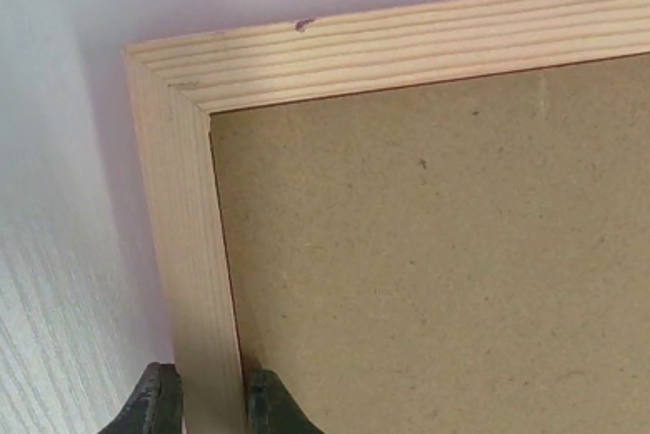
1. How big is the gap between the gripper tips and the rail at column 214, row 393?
0.4 centimetres
